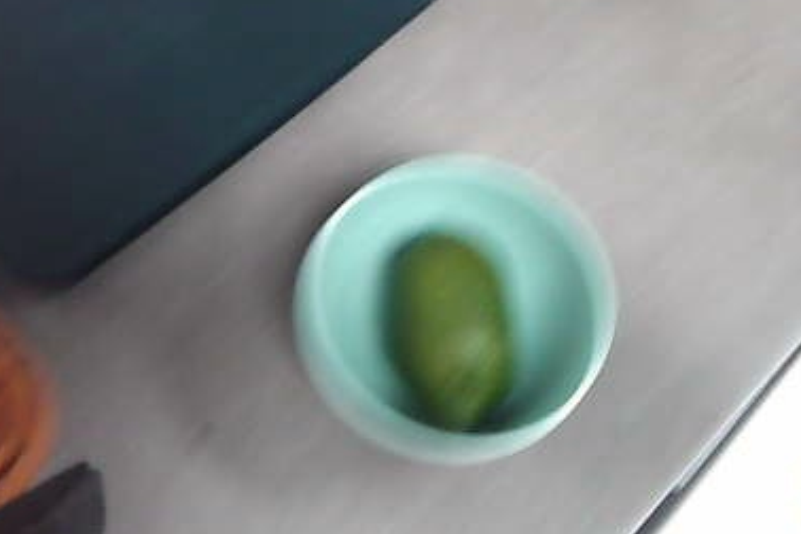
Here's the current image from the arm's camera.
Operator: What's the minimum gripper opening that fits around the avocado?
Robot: 5.0 cm
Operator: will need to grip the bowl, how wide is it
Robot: 12.1 cm
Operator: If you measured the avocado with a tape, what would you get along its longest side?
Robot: 8.2 cm
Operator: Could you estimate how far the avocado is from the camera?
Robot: 37.9 cm
